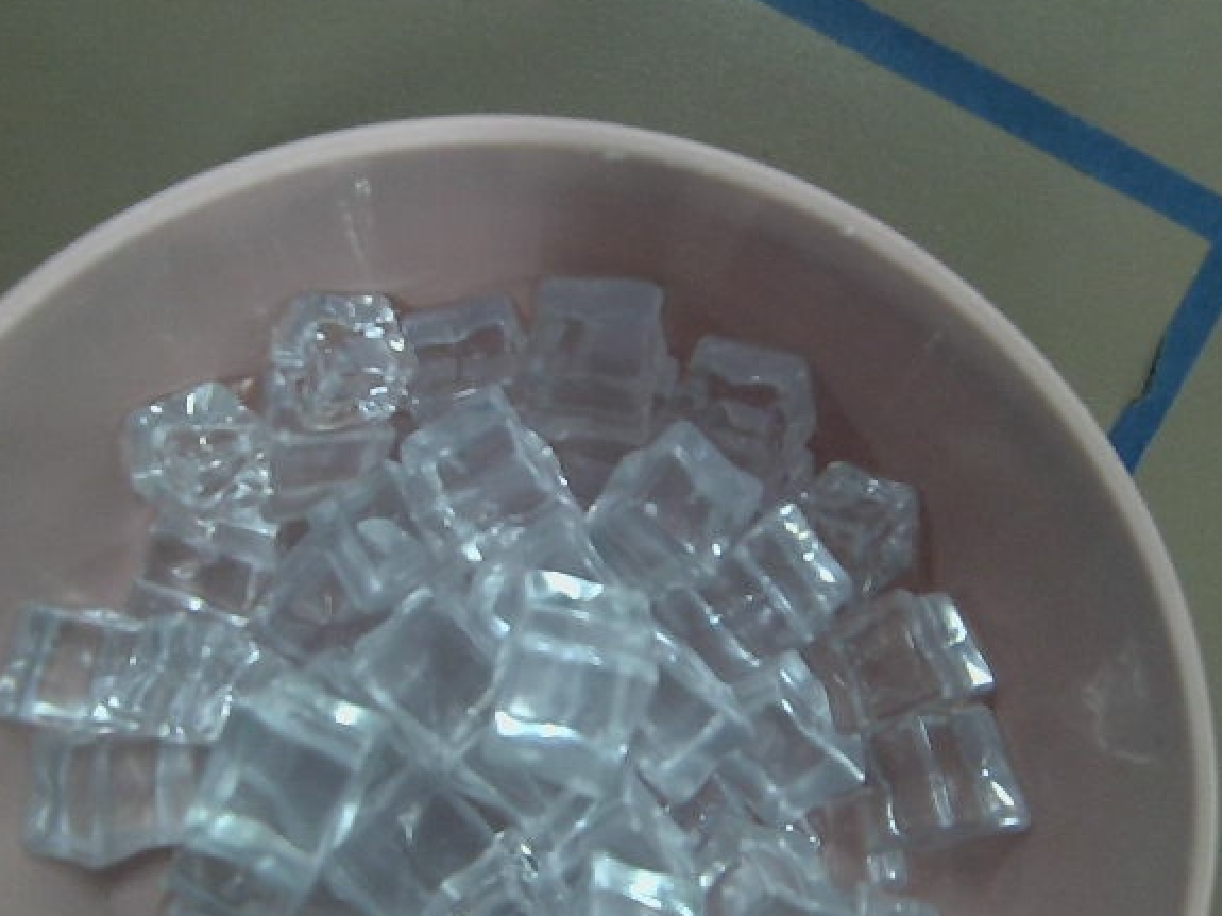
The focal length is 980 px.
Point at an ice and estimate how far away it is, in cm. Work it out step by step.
Position in the image: (674, 504)
Opposite edges: (616, 574), (719, 455)
Size in pixels = √((719 - 616)² + (574 - 455)²) = 157 px
Real size ≈ 2.7 cm
Depth = focal length × real size / size in pixels = 980 × 2.7 / 157 = 16.9 cm
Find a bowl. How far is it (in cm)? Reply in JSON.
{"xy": [5, 500], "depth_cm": 15.1}
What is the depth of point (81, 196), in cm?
21.7
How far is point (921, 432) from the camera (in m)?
0.164
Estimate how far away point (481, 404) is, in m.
0.172
